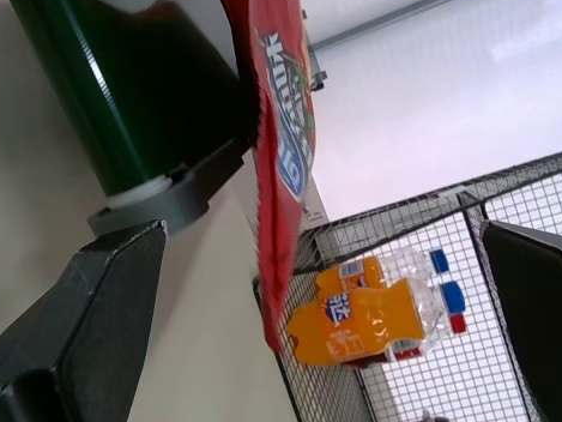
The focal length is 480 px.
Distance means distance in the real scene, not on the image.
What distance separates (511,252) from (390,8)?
0.88 m

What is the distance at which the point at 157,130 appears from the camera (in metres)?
0.14

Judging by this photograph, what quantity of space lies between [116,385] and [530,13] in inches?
38.99

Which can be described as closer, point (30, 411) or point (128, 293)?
point (30, 411)

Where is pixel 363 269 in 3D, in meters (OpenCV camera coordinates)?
(0.090, 0.063, 0.511)

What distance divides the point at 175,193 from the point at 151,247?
0.120 ft

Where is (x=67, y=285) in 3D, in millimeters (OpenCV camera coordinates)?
(-32, 11, 72)

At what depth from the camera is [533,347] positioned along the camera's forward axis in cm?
8.5

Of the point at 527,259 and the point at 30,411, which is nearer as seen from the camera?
the point at 30,411

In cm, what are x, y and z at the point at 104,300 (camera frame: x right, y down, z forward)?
(-2.7, 1.4, 7.2)

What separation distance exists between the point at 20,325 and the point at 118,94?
0.09 m

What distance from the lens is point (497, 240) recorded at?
0.331 feet

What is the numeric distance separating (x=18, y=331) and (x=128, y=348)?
2.1 cm

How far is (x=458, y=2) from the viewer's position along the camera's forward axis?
0.87 metres

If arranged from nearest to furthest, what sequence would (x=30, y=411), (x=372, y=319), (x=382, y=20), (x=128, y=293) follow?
1. (x=30, y=411)
2. (x=128, y=293)
3. (x=372, y=319)
4. (x=382, y=20)

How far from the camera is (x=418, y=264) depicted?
523 millimetres

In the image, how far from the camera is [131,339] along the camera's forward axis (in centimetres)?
8.3

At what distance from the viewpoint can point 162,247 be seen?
0.11m

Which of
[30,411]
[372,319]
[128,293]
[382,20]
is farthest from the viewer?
[382,20]

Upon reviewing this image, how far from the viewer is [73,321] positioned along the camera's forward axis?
0.214 ft

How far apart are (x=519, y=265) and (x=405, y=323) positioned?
380mm

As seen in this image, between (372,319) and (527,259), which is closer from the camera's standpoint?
(527,259)

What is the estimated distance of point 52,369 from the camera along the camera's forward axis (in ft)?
0.20
